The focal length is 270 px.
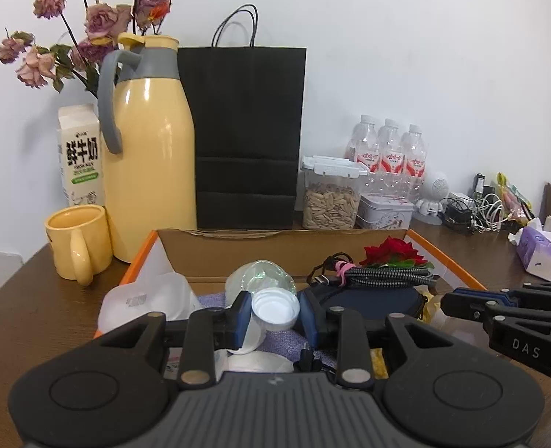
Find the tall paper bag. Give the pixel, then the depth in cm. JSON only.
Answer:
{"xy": [247, 138], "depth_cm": 45.3}

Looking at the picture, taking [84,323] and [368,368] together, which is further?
[84,323]

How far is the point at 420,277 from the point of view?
0.194 meters

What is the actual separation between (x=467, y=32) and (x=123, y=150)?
2.844 feet

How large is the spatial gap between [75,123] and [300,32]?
47.5 centimetres

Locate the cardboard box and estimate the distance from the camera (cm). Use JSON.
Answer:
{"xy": [445, 258], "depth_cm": 27.2}

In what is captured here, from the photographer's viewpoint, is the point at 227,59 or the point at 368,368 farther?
the point at 227,59

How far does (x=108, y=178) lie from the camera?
311 mm

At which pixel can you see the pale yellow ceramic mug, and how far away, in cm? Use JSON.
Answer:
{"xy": [78, 243], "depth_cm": 26.2}

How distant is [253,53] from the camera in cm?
40.2

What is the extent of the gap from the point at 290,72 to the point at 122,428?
47.8 centimetres

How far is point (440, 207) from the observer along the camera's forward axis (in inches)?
24.28

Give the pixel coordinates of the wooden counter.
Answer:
(40, 307)

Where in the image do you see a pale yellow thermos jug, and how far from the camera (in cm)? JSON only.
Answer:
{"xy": [150, 160], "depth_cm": 31.1}

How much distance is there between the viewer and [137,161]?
0.303 m

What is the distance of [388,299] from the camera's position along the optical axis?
187mm

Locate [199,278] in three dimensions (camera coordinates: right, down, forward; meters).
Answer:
(-0.094, 0.067, 0.326)

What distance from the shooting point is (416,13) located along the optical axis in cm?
46.3

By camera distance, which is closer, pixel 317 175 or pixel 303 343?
pixel 303 343

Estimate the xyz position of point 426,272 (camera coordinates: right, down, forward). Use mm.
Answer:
(131, 41, 210)

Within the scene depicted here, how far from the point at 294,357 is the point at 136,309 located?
139mm

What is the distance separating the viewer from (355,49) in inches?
19.77
